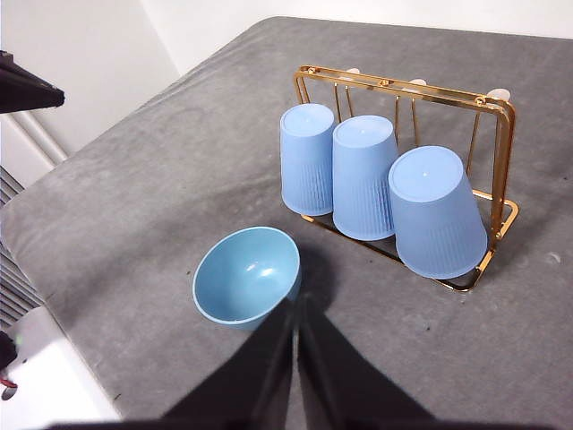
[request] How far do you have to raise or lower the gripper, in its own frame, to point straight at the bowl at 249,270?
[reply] 16.1 centimeters down.
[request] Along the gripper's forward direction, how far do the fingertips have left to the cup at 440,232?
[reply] 19.1 centimeters.
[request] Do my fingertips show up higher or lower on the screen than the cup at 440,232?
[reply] Lower.
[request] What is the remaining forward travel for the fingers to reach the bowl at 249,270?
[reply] 31.1 centimeters.
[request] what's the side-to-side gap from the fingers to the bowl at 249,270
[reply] 5.2 centimeters to the left.
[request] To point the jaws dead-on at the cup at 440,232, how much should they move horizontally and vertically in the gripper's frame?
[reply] 11.7 centimeters to the right / 5.8 centimeters down.
